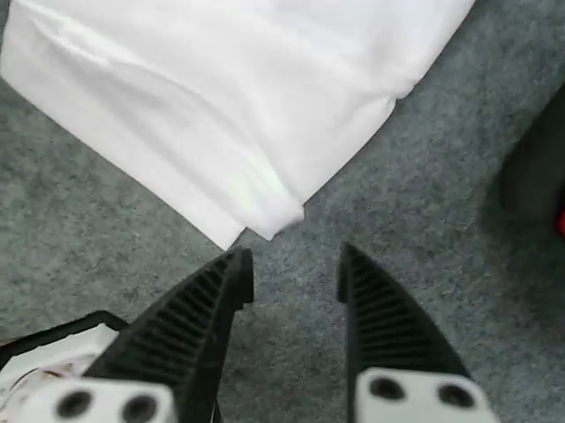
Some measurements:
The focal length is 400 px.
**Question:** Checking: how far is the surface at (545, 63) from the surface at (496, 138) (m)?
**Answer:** That's roughly 0.034 m.

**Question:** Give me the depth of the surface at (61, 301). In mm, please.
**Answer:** 176 mm, roughly.

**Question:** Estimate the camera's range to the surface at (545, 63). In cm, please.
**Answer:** Around 16.1 cm.

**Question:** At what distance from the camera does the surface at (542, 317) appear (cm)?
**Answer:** I'd say 20.0 cm.

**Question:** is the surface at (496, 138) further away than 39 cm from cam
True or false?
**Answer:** False.

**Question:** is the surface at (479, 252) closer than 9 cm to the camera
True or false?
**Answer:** False.

